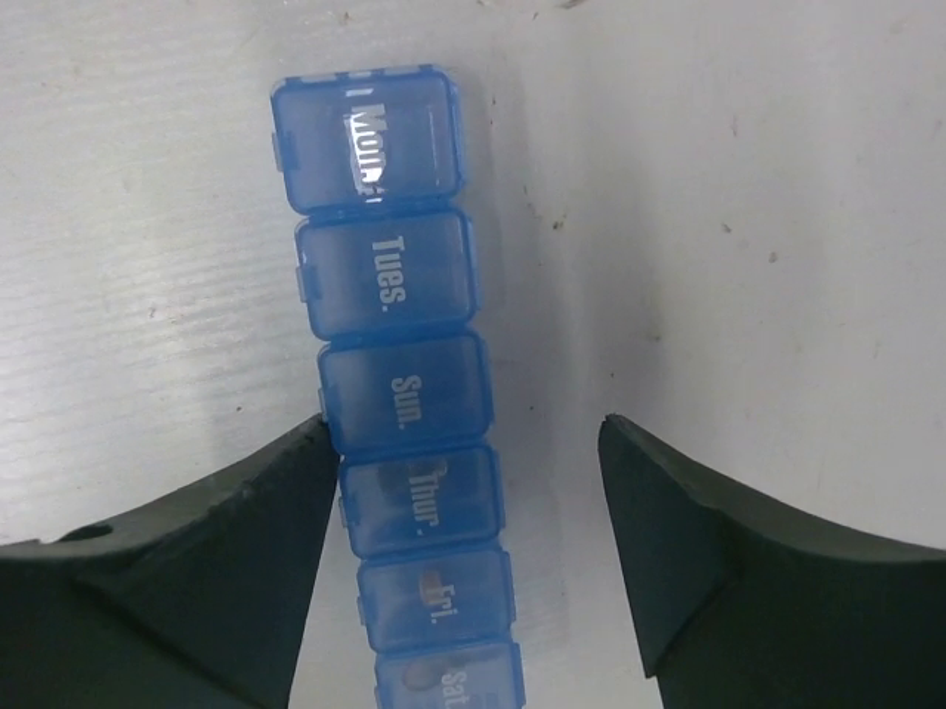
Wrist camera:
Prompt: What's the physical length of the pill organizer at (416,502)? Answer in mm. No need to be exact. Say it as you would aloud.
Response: Thirty-nine millimetres.

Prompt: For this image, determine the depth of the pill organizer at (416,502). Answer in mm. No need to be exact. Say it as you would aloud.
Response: One hundred forty-three millimetres.

